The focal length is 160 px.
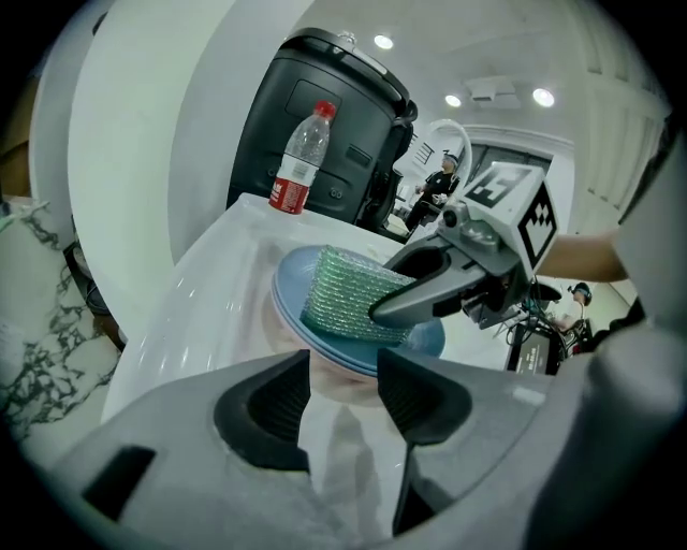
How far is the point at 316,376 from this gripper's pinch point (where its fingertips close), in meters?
0.05

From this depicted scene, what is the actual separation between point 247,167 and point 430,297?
596 millimetres

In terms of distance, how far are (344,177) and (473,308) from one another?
598mm

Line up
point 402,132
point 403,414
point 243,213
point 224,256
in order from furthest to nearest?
point 402,132 → point 243,213 → point 224,256 → point 403,414

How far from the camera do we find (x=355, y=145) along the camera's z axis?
19.83 inches

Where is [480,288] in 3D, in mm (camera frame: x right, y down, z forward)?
(120, 15, 118)

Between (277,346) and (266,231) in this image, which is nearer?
(277,346)

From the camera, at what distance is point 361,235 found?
1.390 ft

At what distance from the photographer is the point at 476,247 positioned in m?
0.12

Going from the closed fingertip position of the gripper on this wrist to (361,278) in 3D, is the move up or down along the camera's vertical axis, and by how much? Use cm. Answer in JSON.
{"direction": "up", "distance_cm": 4.8}

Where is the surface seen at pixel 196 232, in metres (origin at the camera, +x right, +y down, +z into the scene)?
(-0.249, -0.067, 0.217)

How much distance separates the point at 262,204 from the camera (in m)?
0.30

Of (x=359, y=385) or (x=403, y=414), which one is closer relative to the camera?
(x=403, y=414)

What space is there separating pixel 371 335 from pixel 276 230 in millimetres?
240

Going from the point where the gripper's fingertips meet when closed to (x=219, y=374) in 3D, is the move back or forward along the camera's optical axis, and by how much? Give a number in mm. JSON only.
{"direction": "back", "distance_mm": 61}

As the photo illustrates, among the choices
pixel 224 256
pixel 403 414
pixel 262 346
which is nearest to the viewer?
pixel 403 414

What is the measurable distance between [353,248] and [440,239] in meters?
0.22

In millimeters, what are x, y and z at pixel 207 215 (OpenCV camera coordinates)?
(-257, -107, 245)

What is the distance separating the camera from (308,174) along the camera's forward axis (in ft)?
0.78

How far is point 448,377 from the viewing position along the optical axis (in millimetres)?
48

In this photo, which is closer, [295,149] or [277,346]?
[277,346]

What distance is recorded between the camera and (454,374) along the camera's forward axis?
50mm

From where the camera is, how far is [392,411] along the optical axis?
0.07 metres

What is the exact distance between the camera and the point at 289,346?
0.14 metres

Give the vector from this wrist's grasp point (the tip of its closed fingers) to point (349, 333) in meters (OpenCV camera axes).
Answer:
(-0.002, 0.005, 0.039)

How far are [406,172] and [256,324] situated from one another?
326 mm
